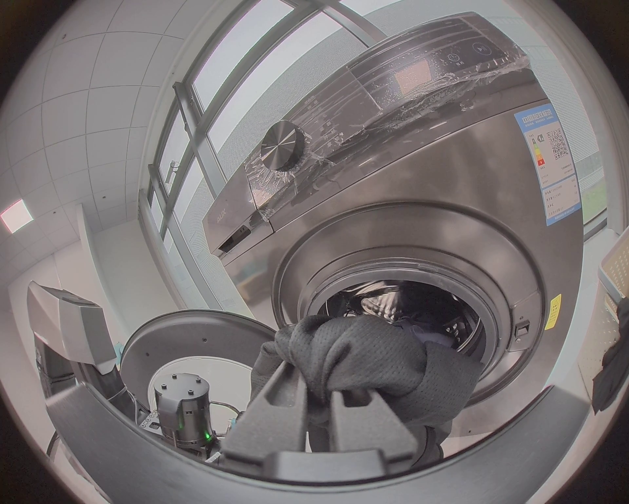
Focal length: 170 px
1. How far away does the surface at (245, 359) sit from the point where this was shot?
10.8 in
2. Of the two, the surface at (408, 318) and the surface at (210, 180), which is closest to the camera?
The surface at (408, 318)
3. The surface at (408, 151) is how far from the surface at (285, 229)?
6.7 in
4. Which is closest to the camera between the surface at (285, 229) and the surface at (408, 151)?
The surface at (408, 151)
